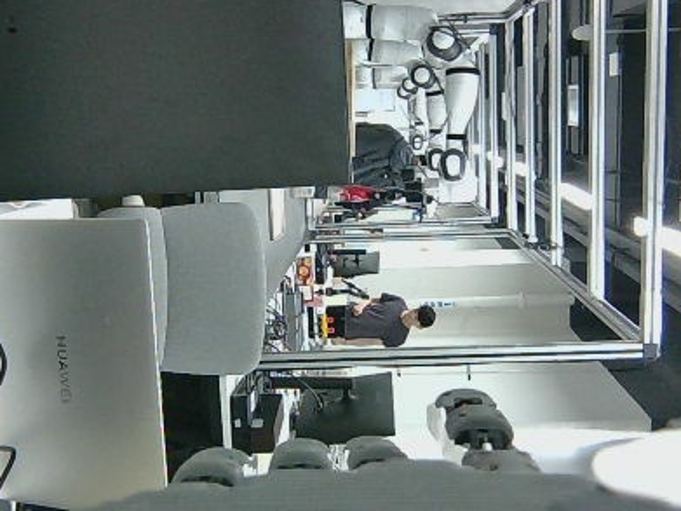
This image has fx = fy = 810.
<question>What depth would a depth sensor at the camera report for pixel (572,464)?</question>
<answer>about 18.9 centimeters</answer>
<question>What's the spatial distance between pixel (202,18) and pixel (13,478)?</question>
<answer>about 51.2 centimeters</answer>
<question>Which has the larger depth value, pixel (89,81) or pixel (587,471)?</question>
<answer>pixel (89,81)</answer>
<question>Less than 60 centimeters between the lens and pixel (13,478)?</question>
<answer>no</answer>
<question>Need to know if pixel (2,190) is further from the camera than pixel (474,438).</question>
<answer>yes</answer>
